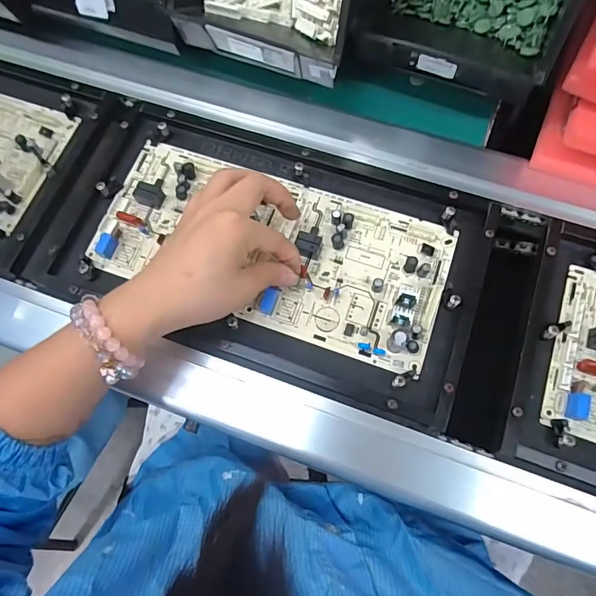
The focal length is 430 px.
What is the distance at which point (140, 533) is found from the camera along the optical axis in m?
0.252

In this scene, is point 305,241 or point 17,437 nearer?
point 17,437

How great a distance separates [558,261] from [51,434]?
0.381m

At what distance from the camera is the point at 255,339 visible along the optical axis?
13.25 inches

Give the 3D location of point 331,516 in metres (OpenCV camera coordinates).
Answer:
(0.024, 0.157, 0.312)

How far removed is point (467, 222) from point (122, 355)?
0.935ft

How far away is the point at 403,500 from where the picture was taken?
325 mm

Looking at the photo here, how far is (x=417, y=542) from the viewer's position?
282 millimetres

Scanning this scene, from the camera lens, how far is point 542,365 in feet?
1.071

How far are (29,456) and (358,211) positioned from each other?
29.0 centimetres

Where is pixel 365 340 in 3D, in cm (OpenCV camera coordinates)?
(5.2, 3.3, 33.5)

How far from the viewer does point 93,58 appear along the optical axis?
427mm

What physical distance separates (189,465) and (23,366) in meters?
0.150

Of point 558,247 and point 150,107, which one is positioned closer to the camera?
point 558,247

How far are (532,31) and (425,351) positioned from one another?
10.93 inches

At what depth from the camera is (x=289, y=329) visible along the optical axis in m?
0.341

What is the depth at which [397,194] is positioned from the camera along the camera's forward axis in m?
0.377

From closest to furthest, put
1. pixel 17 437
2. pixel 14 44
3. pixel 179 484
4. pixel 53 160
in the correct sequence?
pixel 17 437 → pixel 179 484 → pixel 53 160 → pixel 14 44

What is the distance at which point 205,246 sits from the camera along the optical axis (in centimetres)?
26.8

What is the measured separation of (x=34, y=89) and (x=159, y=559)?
0.421 meters

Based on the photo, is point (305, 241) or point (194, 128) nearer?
point (305, 241)

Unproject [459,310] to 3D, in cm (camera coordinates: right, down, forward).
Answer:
(12.5, 0.9, 33.4)

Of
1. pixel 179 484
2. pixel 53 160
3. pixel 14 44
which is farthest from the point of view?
pixel 14 44
